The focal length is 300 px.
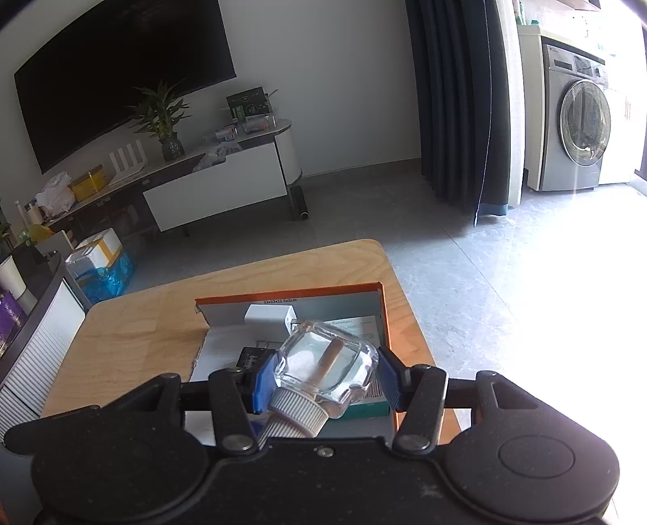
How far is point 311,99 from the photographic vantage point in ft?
4.412

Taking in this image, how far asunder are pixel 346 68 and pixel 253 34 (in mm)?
509

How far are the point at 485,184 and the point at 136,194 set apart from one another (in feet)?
5.554

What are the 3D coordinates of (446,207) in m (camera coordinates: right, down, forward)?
(0.557, -0.352, 1.290)

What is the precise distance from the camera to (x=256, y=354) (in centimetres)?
29.7

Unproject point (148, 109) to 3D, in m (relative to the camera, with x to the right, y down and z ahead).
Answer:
(-0.796, -0.782, 1.014)

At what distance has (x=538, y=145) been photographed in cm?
114.2

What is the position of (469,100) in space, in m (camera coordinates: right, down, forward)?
(0.573, -0.732, 0.943)

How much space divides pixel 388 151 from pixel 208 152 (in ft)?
3.248

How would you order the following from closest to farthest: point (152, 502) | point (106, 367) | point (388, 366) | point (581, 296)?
point (152, 502) < point (388, 366) < point (106, 367) < point (581, 296)

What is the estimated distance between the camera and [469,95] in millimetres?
932

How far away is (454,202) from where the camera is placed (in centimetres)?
129.5

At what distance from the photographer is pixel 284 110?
1.364 m

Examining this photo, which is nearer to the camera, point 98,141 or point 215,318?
point 215,318

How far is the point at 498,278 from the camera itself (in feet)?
2.911

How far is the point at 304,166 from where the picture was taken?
1574mm

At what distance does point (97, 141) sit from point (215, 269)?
1103 mm

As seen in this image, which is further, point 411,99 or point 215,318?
point 411,99

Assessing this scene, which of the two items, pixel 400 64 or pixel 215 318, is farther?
pixel 400 64

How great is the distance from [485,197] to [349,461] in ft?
4.308

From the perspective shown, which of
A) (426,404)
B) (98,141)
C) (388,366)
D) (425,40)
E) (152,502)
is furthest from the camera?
(98,141)

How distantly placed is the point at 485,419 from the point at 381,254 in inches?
15.08

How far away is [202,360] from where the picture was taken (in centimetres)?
32.8
